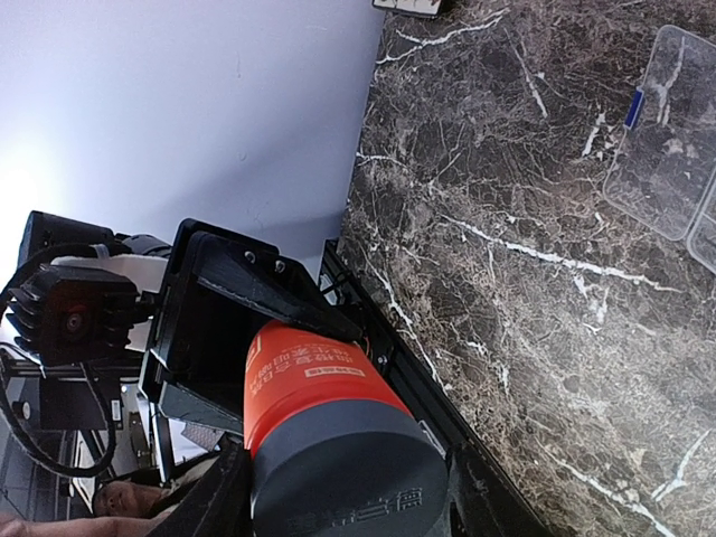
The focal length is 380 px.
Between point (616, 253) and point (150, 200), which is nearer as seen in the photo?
point (616, 253)

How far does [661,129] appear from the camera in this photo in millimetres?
193

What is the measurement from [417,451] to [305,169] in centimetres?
62.2

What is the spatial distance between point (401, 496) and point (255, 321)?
0.456 feet

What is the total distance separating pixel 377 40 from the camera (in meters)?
0.574

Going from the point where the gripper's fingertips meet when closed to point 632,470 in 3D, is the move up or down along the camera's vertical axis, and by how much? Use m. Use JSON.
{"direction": "down", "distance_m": 0.100}

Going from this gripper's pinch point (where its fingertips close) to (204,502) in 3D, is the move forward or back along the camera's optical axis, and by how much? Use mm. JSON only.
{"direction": "back", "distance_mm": 29}

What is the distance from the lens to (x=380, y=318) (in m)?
0.562

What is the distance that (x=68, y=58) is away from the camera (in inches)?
16.79

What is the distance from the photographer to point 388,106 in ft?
1.751

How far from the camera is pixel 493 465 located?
345 millimetres

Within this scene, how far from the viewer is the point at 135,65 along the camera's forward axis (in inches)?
18.81

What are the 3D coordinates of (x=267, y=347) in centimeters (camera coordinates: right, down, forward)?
(-3.0, 3.0, 14.3)

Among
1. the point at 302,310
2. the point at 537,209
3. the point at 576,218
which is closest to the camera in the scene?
the point at 302,310

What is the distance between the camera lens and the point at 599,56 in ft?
0.751

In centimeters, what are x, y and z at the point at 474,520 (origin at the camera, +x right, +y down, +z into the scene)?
(2.7, 5.4, 6.7)

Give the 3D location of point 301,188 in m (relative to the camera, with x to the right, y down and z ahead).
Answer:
(-0.082, -0.145, 0.674)

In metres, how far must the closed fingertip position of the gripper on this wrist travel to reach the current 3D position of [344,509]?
0.014

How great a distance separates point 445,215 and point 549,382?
0.218 m

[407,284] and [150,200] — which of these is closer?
[407,284]

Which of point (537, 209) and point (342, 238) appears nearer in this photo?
point (537, 209)

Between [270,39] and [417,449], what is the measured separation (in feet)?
2.047

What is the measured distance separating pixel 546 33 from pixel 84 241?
40.2 cm

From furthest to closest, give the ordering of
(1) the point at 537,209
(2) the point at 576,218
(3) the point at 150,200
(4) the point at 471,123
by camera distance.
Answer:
(3) the point at 150,200 > (4) the point at 471,123 > (1) the point at 537,209 > (2) the point at 576,218

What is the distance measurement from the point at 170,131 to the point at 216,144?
81 millimetres

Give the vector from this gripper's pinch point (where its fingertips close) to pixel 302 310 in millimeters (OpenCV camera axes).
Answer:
(-18, -36, 59)

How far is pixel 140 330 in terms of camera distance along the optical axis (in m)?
0.186
